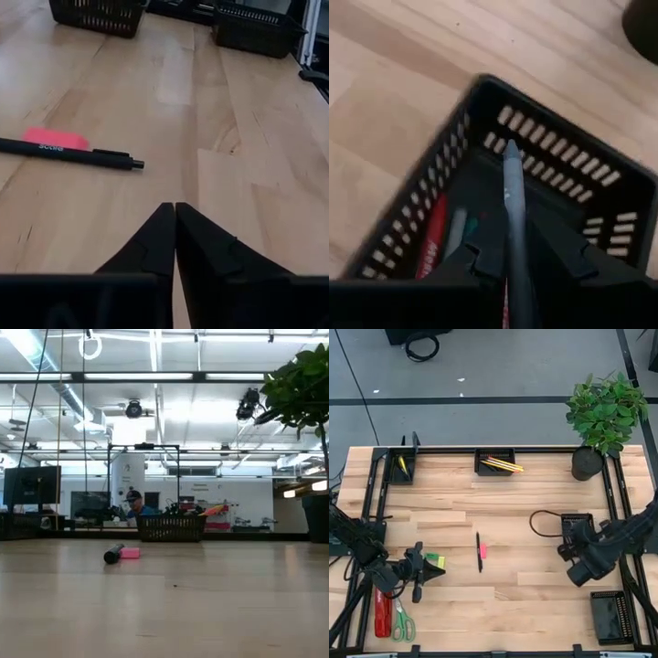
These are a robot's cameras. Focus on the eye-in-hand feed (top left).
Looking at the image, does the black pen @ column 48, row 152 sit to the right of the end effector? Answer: nope
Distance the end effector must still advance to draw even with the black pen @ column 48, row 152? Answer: around 12.5 centimeters
